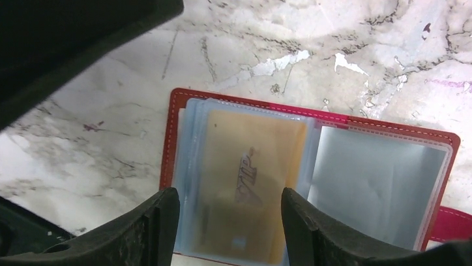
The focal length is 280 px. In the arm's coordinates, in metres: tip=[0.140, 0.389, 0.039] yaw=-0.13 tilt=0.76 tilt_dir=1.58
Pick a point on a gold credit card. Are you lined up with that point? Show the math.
Gold credit card: pixel (253, 143)
Where the gripper would land, going straight down: (232, 188)
Gap right in the image ≈ 0.012 m
Gap up in the image ≈ 0.026 m
Image right, in the arm's axes = (cos(yaw), sin(yaw)) = (cos(-0.13), sin(-0.13)) = (0.992, -0.130)
Image up, in the arm's axes = (-sin(yaw), cos(yaw)) = (0.130, 0.992)
Move = gap right * image right + gap up * image up = 0.012 * (0.992, -0.130) + 0.026 * (0.130, 0.992) = (0.015, 0.024) m
New position = tip + move = (0.140, 0.389) + (0.015, 0.024) = (0.155, 0.413) m
Distance to move = sqrt(0.015^2 + 0.024^2) = 0.028 m
Lined up (within 0.02 m)? 0.028 >= 0.02, so no
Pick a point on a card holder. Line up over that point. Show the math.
Card holder: pixel (374, 166)
Where the gripper would land, going straight down: (232, 188)
Gap right in the image ≈ 0.078 m
Gap up in the image ≈ 0.013 m
Image right, in the arm's axes = (cos(yaw), sin(yaw)) = (cos(-0.13), sin(-0.13)) = (0.992, -0.130)
Image up, in the arm's axes = (-sin(yaw), cos(yaw)) = (0.130, 0.992)
Move = gap right * image right + gap up * image up = 0.078 * (0.992, -0.130) + 0.013 * (0.130, 0.992) = (0.079, 0.003) m
New position = tip + move = (0.140, 0.389) + (0.079, 0.003) = (0.219, 0.392) m
Distance to move = sqrt(0.079^2 + 0.003^2) = 0.079 m
Lined up already (within 0.02 m)? 0.079 >= 0.02, so no
